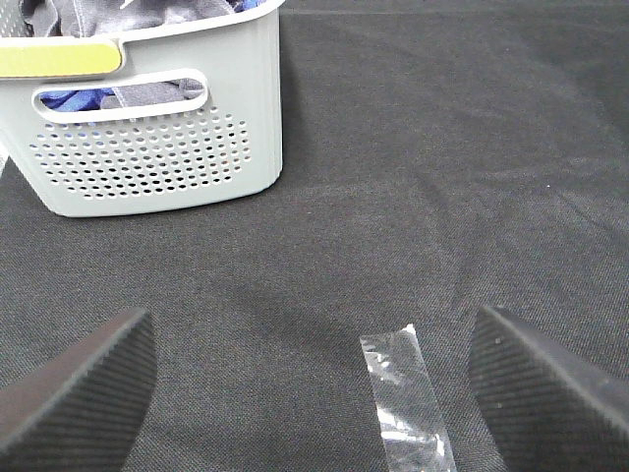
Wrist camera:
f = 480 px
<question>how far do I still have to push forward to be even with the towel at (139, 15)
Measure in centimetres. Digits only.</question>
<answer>40.6</answer>
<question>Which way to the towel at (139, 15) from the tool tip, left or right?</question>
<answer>left</answer>
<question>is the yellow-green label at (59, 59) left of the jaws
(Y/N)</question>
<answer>Y.</answer>
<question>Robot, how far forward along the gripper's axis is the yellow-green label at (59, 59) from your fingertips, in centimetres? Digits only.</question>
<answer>22.8</answer>
